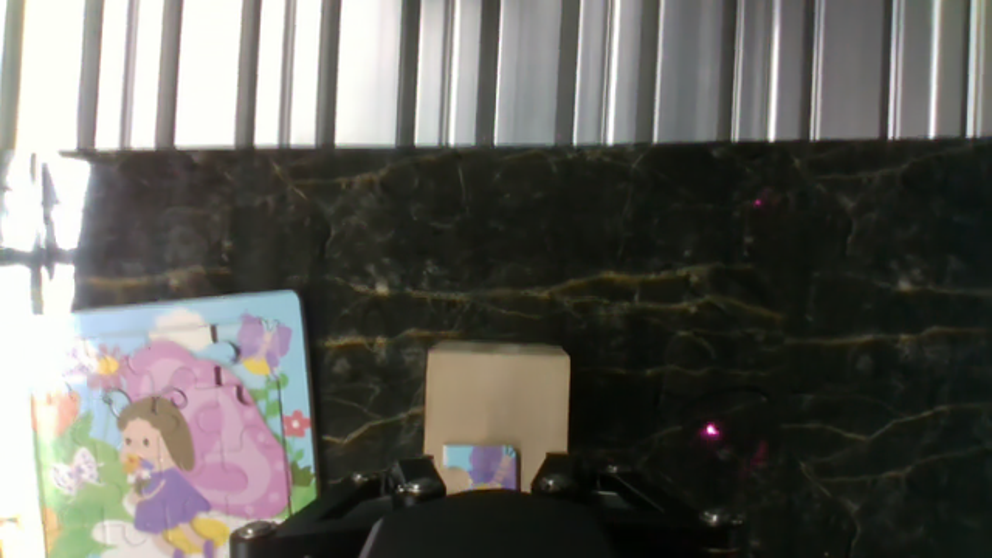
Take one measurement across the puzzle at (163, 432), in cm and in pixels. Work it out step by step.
Physical size ~ 13.3 cm
Edges: (37, 445), (308, 418)
Size in pixels = sqrt((308 - 37)**2 + (445 - 418)**2) = 272 px
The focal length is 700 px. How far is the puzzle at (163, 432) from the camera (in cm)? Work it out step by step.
Distance from the camera = focal length * physical size / size in pixels = 700 * 13.3 / 272 = 34.2 cm
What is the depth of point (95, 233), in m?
0.34
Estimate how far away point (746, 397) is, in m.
0.34
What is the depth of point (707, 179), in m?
0.34
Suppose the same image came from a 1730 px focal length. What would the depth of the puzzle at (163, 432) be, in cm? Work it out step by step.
Distance from the camera = focal length * physical size / size in pixels = 1730 * 13.3 / 272 = 84.6 cm
